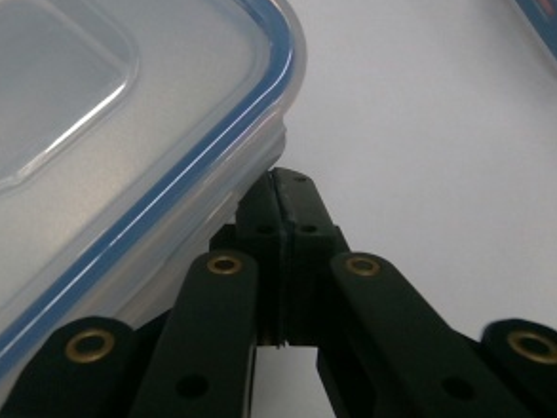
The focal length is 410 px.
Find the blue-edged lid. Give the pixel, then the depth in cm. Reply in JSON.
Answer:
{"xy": [29, 128], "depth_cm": 12.3}

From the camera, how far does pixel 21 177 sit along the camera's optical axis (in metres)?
0.12

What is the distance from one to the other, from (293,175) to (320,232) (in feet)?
0.12

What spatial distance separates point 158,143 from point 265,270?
62 millimetres

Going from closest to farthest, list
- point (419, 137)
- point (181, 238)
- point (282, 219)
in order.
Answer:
point (282, 219) → point (181, 238) → point (419, 137)

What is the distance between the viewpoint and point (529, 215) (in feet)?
0.52

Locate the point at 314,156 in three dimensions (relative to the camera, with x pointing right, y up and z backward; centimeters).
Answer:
(1.2, 1.8, -14.8)

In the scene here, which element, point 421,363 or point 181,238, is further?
point 181,238

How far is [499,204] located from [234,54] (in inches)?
4.33

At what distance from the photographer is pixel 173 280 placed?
0.12m

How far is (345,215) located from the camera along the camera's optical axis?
5.64 inches

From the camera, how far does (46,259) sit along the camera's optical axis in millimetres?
103

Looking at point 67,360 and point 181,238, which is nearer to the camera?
point 67,360

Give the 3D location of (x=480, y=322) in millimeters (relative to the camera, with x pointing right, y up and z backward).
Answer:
(66, -37, -142)

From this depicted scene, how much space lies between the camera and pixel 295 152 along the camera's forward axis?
0.15 meters

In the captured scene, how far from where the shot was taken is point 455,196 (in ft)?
0.51

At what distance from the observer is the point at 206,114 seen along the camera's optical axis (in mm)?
132

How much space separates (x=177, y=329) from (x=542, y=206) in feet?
0.50
